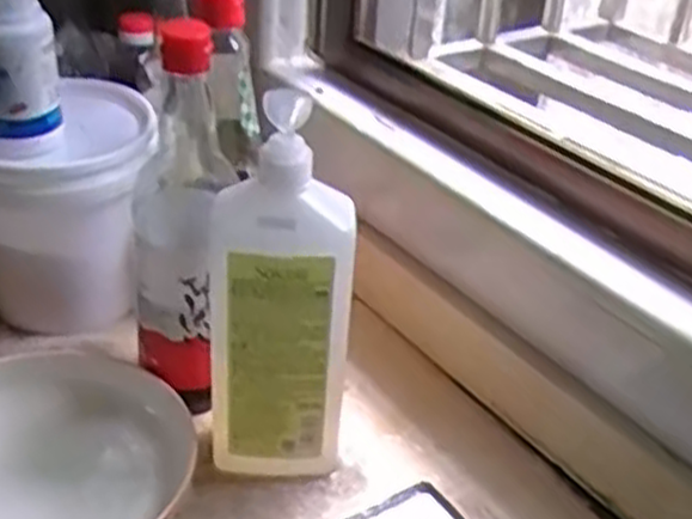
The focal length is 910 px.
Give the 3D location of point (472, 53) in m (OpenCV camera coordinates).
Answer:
(0.140, -0.229, 1.015)

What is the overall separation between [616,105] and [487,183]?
0.558 m

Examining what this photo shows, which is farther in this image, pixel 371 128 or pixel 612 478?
pixel 371 128

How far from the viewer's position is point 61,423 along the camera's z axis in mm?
629

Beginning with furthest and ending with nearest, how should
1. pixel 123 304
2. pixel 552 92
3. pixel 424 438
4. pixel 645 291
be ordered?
pixel 552 92, pixel 123 304, pixel 424 438, pixel 645 291

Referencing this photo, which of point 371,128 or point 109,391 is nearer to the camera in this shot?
point 109,391

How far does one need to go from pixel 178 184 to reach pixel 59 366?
15.6 cm

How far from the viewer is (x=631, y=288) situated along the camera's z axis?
1.924 feet

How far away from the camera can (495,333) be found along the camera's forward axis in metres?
0.686

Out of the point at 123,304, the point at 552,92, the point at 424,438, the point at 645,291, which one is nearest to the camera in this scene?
the point at 645,291

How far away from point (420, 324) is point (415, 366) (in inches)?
2.15

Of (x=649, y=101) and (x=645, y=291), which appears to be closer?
(x=645, y=291)

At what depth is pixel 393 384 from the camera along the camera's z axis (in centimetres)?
70.0

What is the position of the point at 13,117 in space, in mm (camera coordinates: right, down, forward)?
(-237, -101, 651)

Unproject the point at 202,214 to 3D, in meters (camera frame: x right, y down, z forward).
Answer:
(-0.090, -0.028, 0.576)

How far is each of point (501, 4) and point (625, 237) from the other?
18.24 inches

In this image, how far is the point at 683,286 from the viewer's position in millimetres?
589

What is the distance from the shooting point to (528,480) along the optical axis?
25.02 inches

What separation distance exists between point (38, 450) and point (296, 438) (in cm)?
17.4

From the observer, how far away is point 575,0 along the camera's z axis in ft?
3.528

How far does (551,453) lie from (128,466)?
29.4cm

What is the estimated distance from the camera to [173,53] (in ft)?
1.743

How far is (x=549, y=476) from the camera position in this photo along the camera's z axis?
638 mm
